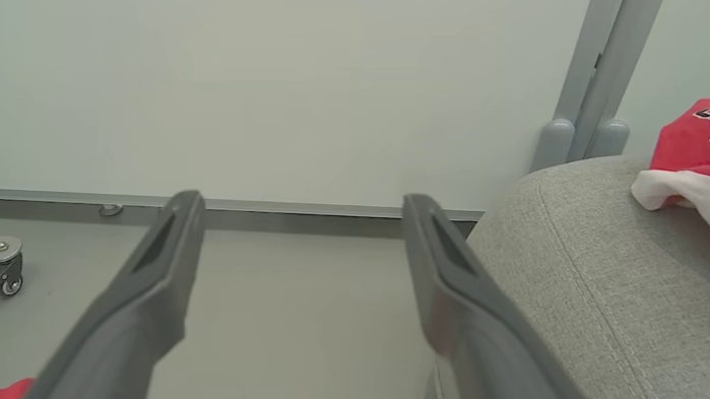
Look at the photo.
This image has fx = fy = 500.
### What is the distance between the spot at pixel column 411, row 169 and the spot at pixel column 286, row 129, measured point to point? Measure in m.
0.185

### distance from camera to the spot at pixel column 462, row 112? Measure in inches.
26.2

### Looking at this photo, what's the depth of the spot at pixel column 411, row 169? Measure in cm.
71.8

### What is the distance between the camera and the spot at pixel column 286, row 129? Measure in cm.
67.3

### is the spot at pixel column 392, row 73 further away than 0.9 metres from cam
No

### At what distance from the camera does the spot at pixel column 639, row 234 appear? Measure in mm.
331

